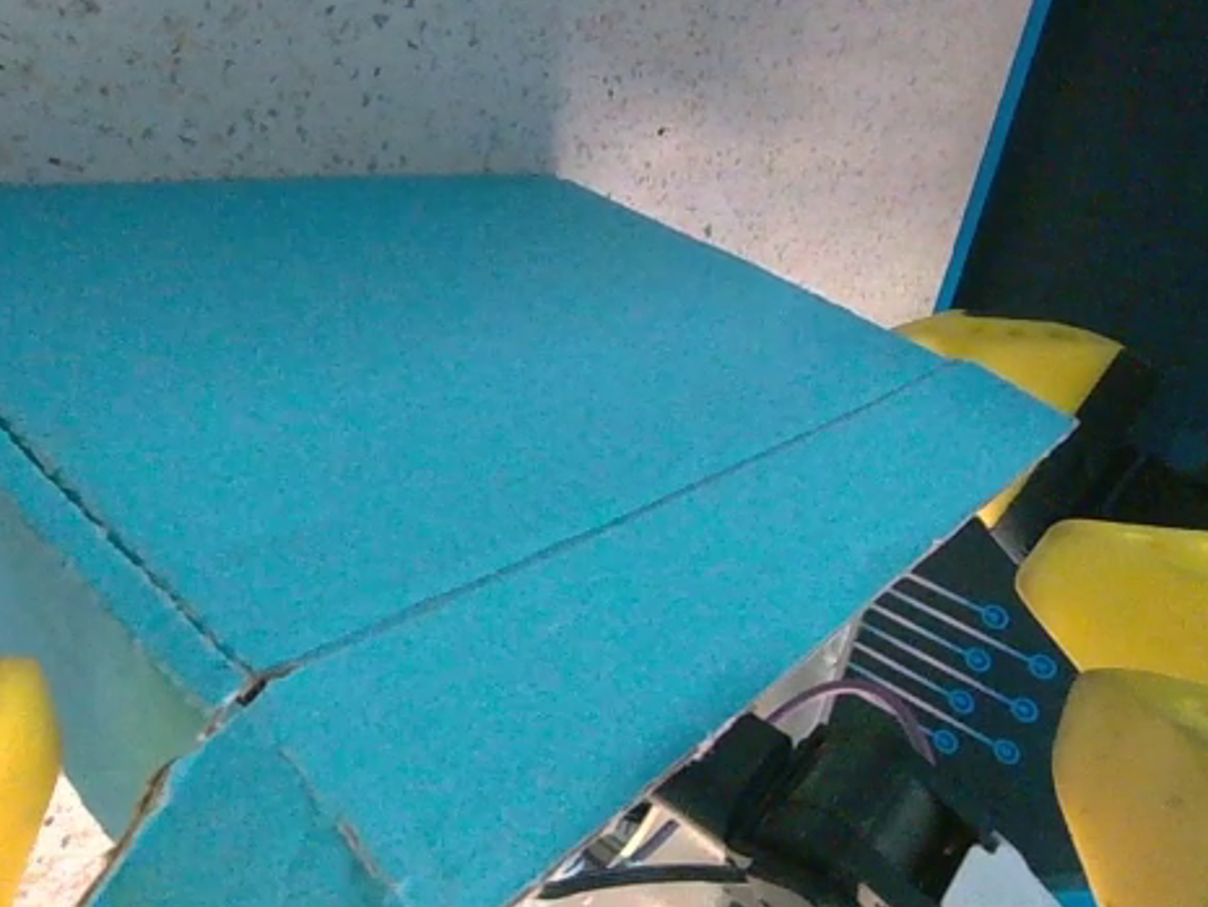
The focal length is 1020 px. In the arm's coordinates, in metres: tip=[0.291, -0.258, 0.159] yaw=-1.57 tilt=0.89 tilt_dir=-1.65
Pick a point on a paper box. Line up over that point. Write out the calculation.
Paper box: pixel (383, 427)
Where the gripper would land: (427, 633)
Error right in the image ~ 0.024 m (measured in the arm's xy plane; from this camera angle, the point appears left of the landing spot)
Error up in the image ~ -0.003 m
Image right, in the arm's axes = (cos(yaw), sin(yaw)) = (cos(-1.57), sin(-1.57)) = (0.001, -1.000)
Image up, in the arm's axes = (-sin(yaw), cos(yaw)) = (1.000, 0.001)
Move = error right * image right + error up * image up = 0.024 * (0.001, -1.000) + (-0.003) * (1.000, 0.001) = (-0.003, -0.024) m
Target = tip + move = (0.291, -0.258) + (-0.003, -0.024) = (0.288, -0.282) m
Distance to move = sqrt((-0.003)**2 + (-0.024)**2) = 0.024 m
Lined up already (within 0.02 m)? 0.024 >= 0.02, so no
